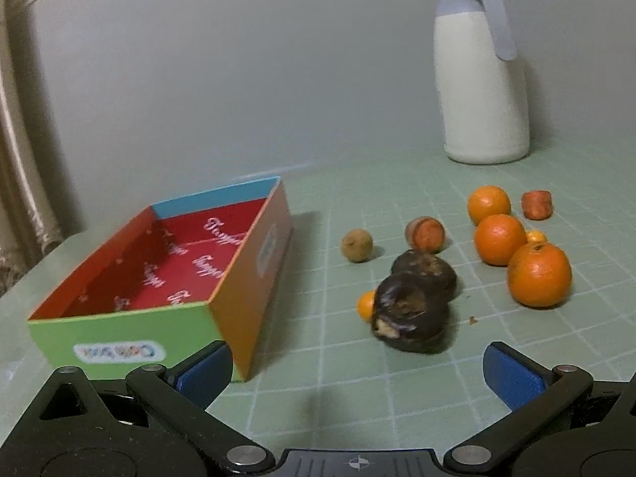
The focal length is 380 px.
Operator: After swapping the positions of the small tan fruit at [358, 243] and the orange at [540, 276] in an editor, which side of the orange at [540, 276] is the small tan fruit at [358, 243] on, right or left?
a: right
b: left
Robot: a: right
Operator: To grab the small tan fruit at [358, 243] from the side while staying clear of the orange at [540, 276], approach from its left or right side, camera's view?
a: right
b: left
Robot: b: left
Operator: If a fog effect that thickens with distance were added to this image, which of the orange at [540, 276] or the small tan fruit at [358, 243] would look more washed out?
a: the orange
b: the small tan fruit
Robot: b: the small tan fruit
